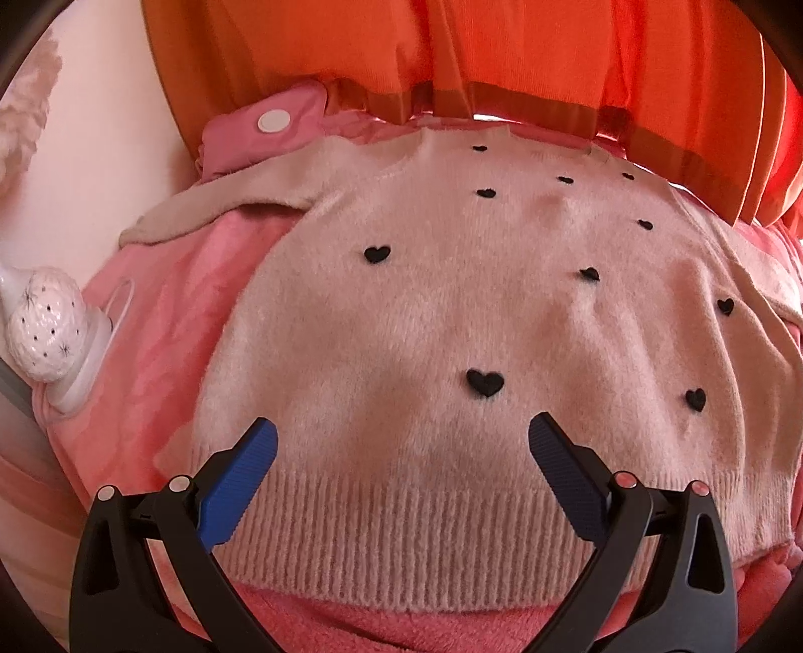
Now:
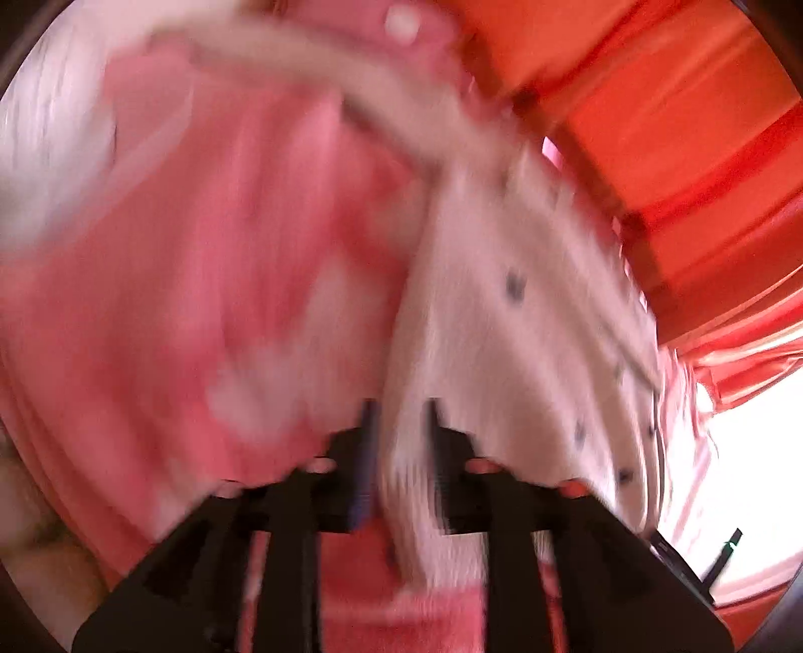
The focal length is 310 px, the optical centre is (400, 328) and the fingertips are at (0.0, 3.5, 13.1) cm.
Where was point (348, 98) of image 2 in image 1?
[241, 205]
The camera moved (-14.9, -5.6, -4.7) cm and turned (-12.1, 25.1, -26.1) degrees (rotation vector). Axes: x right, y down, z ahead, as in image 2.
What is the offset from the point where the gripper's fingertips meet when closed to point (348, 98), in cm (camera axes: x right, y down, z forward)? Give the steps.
Match in image 1: (241, 205)
Lens distortion: too large to triangulate
Depth ≈ 21.7 cm
Right of the camera ≈ -4.7 cm
Down from the camera ≈ -20.5 cm
Offset = (right, down, depth) − fingertips = (-4.7, -20.5, 21.7) − (0.0, 3.5, 13.1) = (-4.7, -24.0, 8.6) cm
Between the fingers? no
